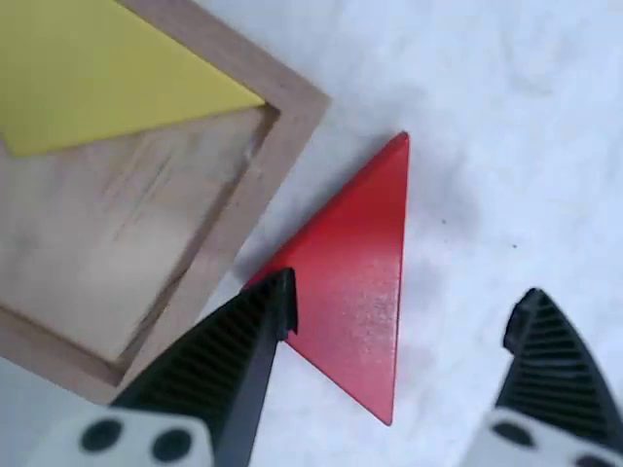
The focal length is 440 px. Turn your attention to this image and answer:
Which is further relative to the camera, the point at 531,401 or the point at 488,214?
the point at 488,214

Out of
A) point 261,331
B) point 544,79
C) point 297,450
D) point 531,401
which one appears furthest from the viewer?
point 297,450

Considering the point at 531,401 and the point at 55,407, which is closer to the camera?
the point at 531,401

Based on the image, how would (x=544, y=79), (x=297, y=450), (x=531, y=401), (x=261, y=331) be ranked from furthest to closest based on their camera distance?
(x=297, y=450) → (x=544, y=79) → (x=261, y=331) → (x=531, y=401)

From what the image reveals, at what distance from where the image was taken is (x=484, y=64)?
0.136 m

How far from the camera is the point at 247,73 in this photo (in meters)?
0.125

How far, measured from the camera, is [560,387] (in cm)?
8.6

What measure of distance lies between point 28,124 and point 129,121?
0.094ft

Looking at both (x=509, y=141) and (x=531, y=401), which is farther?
(x=509, y=141)

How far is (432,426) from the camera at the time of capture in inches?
6.74

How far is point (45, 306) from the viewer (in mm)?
149

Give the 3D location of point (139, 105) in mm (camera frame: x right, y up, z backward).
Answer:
(-47, 35, -127)

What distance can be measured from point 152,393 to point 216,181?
71 mm

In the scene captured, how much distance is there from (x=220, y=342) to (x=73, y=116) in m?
0.079

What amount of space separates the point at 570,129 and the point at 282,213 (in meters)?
0.096

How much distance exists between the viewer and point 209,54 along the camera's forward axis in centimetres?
12.3

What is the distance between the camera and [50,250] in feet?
0.468

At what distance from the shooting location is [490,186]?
0.146 m

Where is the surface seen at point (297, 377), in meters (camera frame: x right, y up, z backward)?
(-0.003, -0.056, -0.165)

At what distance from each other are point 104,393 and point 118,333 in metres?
0.021

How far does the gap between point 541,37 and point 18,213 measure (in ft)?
0.558

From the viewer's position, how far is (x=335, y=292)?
0.142 metres

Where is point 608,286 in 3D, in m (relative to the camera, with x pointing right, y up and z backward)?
(0.106, -0.021, -0.156)
